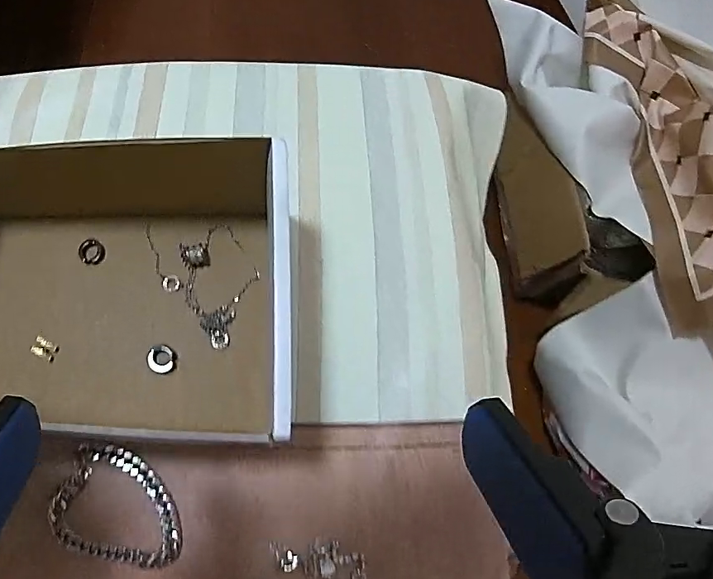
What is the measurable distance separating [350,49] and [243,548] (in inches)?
34.49

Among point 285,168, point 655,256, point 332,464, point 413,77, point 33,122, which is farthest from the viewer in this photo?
point 655,256

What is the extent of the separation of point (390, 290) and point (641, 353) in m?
0.49

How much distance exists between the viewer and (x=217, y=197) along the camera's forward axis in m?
0.24

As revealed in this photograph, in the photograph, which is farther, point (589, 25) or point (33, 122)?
point (589, 25)

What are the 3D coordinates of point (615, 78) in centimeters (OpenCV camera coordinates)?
(38.8, -28.5, 62.1)

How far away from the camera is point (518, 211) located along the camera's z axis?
0.69m

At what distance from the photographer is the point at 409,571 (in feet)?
0.73

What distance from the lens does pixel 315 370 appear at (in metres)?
0.24

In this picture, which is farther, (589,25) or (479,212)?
(589,25)

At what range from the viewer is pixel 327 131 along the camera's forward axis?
0.944ft

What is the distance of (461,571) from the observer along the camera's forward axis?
0.741 ft

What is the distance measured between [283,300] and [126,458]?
0.12 m

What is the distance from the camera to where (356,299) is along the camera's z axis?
259mm

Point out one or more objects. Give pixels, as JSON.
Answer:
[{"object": "patterned scarf", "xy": [692, 191]}, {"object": "small silver necklace", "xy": [324, 567]}, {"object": "silver chain bracelet", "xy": [122, 509]}]

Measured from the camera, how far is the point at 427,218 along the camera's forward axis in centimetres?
28.0

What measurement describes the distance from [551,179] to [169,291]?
54.7cm

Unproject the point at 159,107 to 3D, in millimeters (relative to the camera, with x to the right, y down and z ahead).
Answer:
(-115, -110, 275)
